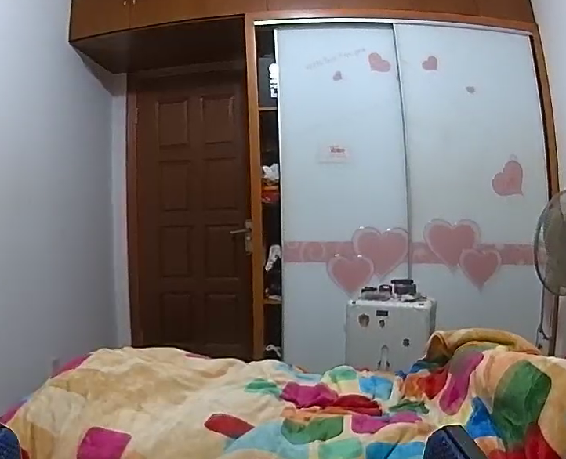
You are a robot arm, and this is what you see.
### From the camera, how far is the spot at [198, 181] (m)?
2.978

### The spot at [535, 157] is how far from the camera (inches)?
87.2

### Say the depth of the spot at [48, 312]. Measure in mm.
2159

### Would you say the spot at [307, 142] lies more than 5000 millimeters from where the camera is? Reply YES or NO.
NO.

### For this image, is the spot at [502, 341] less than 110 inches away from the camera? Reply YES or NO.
YES.

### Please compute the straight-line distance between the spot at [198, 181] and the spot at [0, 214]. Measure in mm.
1360

